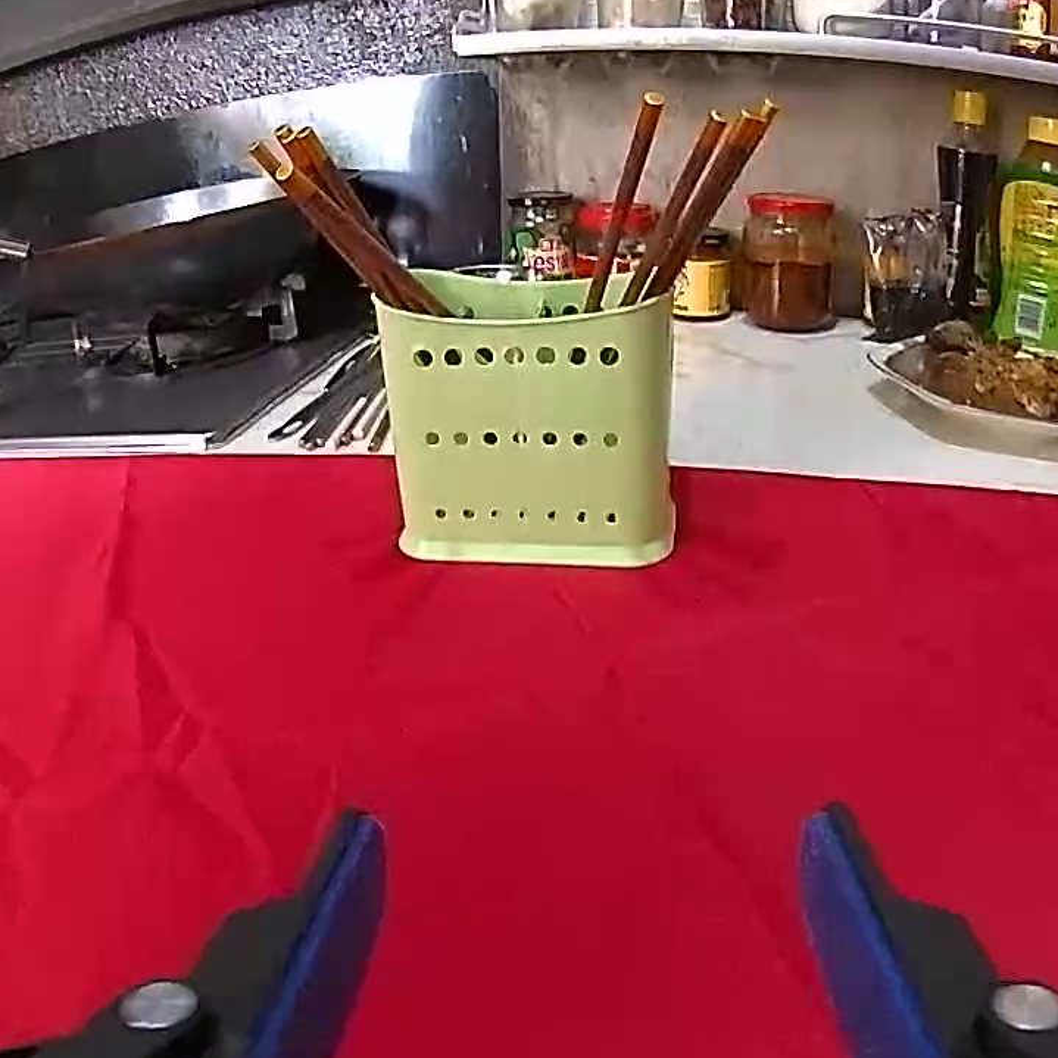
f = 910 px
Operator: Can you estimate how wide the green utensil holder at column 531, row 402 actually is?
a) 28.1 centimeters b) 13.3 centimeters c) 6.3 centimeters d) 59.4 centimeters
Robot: b
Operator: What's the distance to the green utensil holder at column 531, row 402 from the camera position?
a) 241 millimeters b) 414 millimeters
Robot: b
